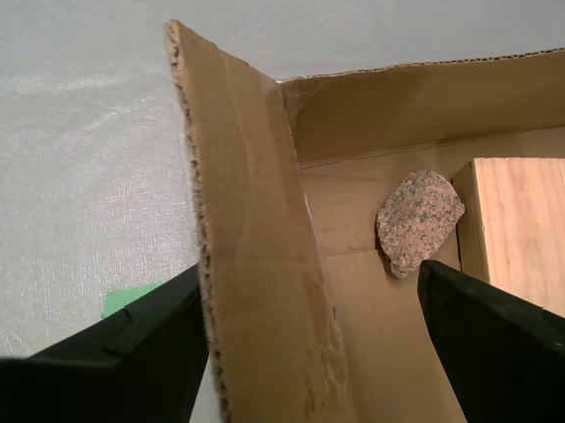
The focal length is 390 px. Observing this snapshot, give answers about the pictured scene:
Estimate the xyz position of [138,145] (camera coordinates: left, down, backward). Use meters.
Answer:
(0.102, -0.047, -0.277)

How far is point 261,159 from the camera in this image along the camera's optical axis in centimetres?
9.0

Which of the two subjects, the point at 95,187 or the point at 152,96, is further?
the point at 152,96

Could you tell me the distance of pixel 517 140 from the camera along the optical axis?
314 mm

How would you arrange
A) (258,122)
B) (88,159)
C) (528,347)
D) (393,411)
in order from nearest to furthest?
(528,347), (258,122), (393,411), (88,159)

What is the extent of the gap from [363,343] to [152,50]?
26.4 centimetres

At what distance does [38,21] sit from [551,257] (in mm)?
395

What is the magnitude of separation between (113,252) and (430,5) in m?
0.339

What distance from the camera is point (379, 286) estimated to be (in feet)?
0.873

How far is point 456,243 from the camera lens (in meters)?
0.278

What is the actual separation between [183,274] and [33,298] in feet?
0.658

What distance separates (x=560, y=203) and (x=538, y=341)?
243 millimetres

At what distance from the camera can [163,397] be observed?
70 millimetres

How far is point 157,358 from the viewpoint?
0.219 ft

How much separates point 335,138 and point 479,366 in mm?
193

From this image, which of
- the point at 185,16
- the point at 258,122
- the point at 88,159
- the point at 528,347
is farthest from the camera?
the point at 185,16

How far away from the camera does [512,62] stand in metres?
0.208

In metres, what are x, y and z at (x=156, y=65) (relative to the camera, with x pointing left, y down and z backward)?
(0.096, -0.111, -0.297)

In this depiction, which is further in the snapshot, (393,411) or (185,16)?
(185,16)

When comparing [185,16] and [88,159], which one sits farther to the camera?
[185,16]

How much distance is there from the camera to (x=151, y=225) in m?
0.263

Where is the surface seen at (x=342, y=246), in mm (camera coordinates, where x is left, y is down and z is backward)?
(-41, 24, -272)

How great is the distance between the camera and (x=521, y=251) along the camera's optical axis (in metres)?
0.244
